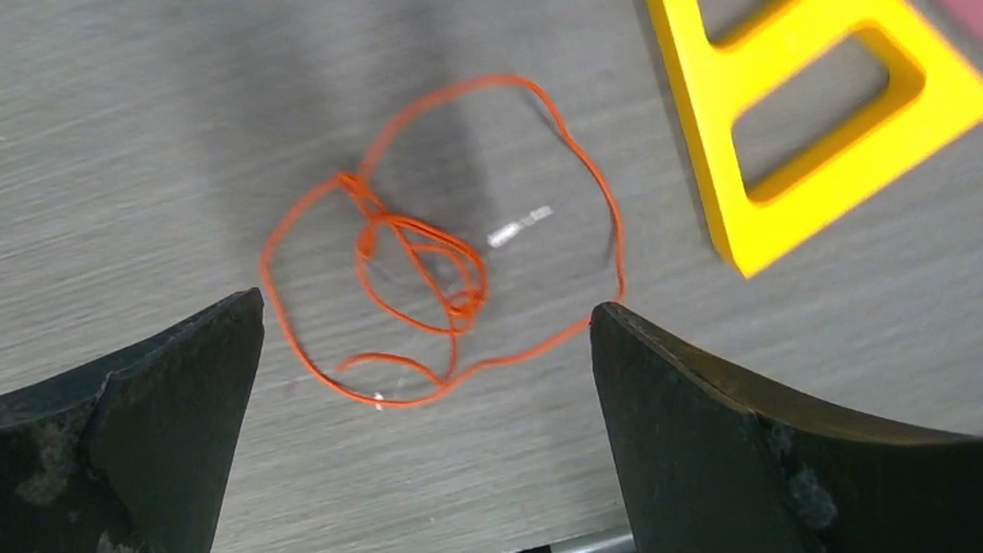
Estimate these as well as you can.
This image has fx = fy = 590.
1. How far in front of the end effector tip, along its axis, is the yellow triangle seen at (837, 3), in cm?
8.9
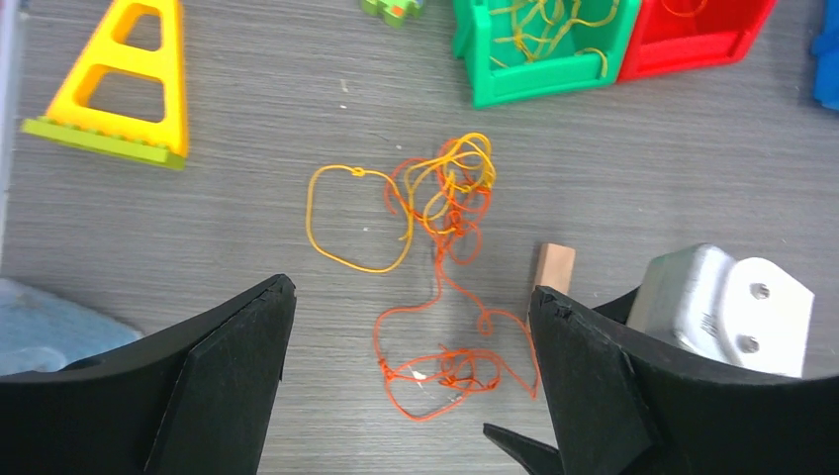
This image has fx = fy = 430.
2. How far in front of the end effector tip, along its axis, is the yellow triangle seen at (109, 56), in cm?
22.4
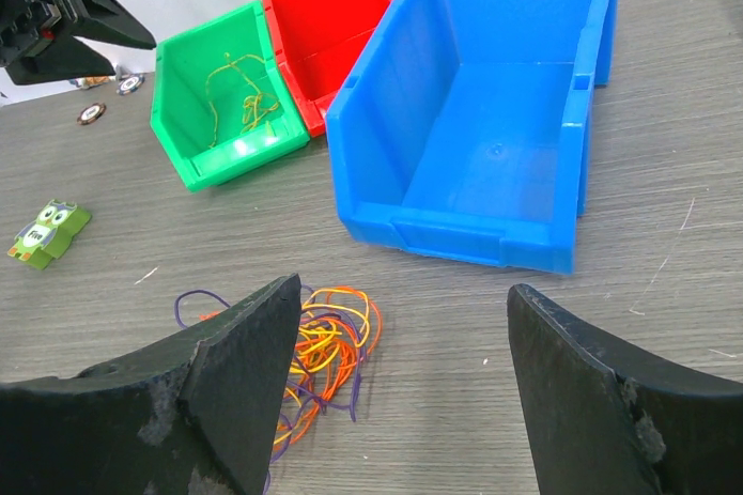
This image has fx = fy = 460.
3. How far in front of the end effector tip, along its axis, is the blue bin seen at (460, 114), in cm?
26.4
